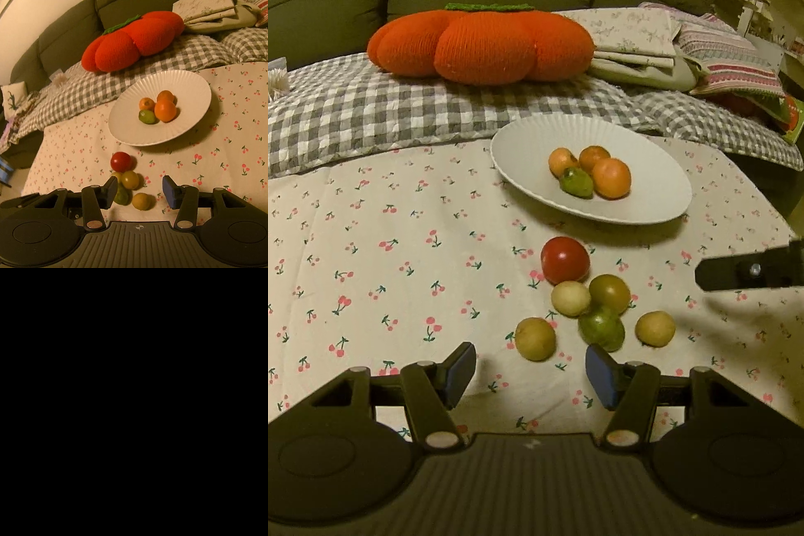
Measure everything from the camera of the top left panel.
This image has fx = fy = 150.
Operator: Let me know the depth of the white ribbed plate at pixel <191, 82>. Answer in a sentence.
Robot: Its depth is about 28.9 cm.
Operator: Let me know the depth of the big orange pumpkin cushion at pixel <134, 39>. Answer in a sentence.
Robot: Its depth is about 34.8 cm.
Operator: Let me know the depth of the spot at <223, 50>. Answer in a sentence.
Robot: Its depth is about 32.5 cm.
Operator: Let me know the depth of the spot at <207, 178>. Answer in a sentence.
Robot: Its depth is about 19.2 cm.
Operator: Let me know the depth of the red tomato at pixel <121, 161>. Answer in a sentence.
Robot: Its depth is about 26.0 cm.
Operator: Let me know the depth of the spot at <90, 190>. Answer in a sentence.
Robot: Its depth is about 8.9 cm.
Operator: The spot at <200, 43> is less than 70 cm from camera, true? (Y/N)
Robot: Y
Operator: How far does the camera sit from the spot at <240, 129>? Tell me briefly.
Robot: Estimated at 20.8 cm.
